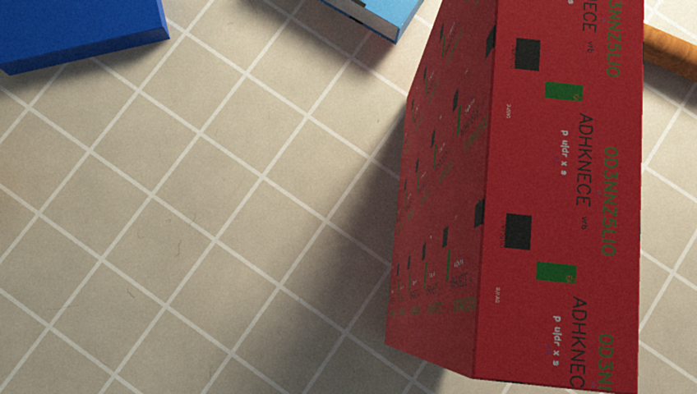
1. Judge whether the spot at (191, 43) lies more than 30 cm away from the camera.
Yes
2. Tell me which of the spot at (251, 23) and the spot at (540, 209) sits nearer to the lens.
spot at (540, 209)
3. How far into the scene is the spot at (90, 66), counting from the camera in cm? Just the number.
50.8
4. Distance of the spot at (100, 48) from the lens in cm? Just the number.
50.0
5. Give an estimate of the distance between the spot at (100, 48) and the spot at (251, 23). [cm] Just the number.
11.8
6. What distance is the spot at (570, 271) from the camera at in cm? Just the number.
19.8
7. What distance is the spot at (620, 187) from the camera at in cm? Just the number.
20.4
8. For the log: distance between the spot at (620, 187) and the spot at (90, 66) in cm? Just the number.
43.0
